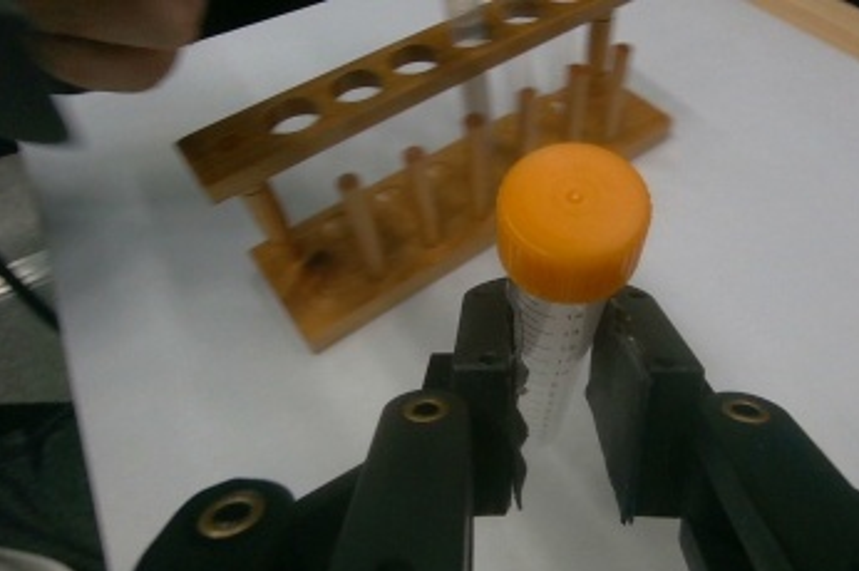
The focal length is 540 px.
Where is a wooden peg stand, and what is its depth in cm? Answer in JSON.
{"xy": [346, 261], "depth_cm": 26.4}
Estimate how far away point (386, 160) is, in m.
0.328
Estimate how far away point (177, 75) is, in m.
0.392
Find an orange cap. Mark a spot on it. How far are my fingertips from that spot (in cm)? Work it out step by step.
Where the fingertips would meet: pixel (543, 328), depth ≈ 11.2 cm
Orange cap: pixel (572, 192), depth ≈ 5.9 cm
Forward = object depth − fingertip depth = 5.9 − 11.2 = -5.3 cm
Right of the fingertips ≈ -0.1 cm
Down from the fingertips ≈ -1.8 cm
Straight-line distance = √(forward² + right² + down²) = √((-5.3)² + (-0.1)² + (-1.8)²) = 5.6 cm
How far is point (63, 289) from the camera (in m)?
0.281
